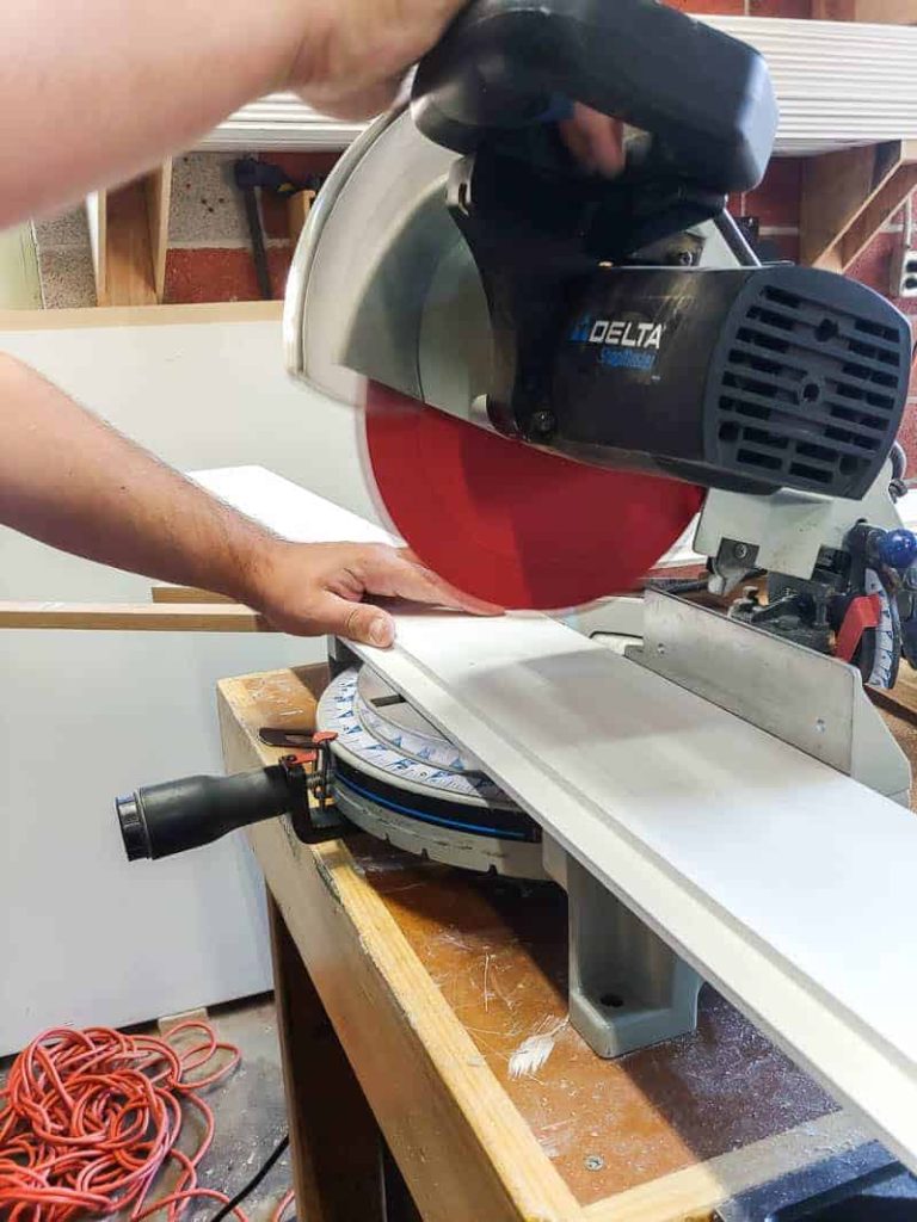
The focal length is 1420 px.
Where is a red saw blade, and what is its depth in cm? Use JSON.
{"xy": [515, 510], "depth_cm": 103.1}
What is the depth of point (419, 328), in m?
0.972
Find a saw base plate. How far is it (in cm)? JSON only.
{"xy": [420, 783], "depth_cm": 101.3}
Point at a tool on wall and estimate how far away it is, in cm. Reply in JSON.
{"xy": [250, 189], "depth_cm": 191.8}
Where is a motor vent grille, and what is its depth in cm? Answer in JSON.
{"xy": [811, 394], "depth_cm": 81.5}
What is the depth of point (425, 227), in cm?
93.7
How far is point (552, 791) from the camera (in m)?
0.892
